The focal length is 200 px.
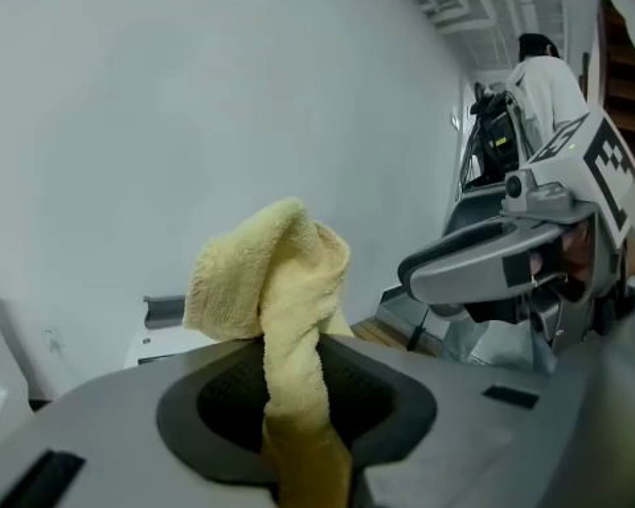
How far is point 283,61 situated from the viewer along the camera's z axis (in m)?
0.513

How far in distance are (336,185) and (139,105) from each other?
0.755 metres

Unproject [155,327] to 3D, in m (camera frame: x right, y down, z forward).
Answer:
(-0.460, 0.224, 0.457)

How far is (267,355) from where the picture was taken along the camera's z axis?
0.090 metres

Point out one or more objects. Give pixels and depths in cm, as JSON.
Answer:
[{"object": "wall", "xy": [135, 98], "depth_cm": 31.1}]

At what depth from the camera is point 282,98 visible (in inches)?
22.27

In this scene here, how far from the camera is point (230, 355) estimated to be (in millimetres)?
78

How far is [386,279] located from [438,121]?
1.237 m

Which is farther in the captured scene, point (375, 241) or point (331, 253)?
point (375, 241)

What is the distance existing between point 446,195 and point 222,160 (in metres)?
1.783

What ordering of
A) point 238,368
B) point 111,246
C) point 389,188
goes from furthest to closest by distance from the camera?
1. point 389,188
2. point 111,246
3. point 238,368

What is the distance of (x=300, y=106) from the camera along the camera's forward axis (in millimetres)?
614

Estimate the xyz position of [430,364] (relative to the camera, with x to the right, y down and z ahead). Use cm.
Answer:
(4.4, 4.3, 6.9)

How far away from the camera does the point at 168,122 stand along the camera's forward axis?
395 mm

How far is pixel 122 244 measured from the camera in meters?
0.422

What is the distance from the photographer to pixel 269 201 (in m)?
0.669

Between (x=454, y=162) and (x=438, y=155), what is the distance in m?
0.393

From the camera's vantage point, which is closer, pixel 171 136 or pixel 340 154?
pixel 171 136
